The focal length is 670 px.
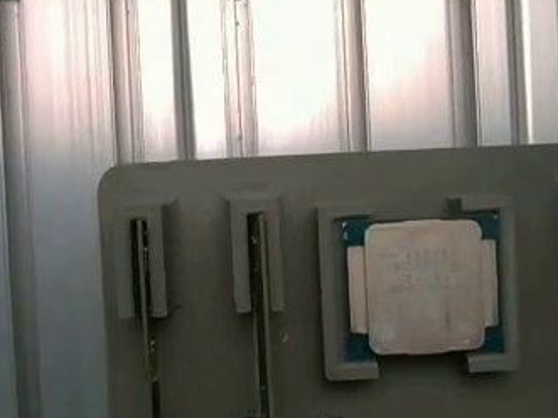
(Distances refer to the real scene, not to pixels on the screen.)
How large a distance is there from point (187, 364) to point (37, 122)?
99 mm

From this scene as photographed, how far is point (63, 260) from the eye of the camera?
22.7cm

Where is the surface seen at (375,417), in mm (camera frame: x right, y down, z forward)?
(33, 71, 226)

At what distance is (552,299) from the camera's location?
232 mm

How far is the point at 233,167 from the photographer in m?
0.227

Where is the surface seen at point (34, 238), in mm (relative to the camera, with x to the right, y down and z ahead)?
(-85, 10, 227)

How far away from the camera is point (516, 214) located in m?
0.232

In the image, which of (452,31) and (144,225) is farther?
(452,31)

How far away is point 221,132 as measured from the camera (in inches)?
9.16

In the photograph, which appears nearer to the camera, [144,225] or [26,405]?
[144,225]

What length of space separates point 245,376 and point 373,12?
135 mm

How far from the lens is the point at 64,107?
229 millimetres

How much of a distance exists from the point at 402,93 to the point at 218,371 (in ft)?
0.380

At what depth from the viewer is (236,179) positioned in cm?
22.6

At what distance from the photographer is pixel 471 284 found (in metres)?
0.217

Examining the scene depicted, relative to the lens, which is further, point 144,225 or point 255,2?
point 255,2

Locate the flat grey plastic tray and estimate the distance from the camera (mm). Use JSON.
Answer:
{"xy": [219, 196], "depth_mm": 225}

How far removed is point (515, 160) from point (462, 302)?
0.055 metres
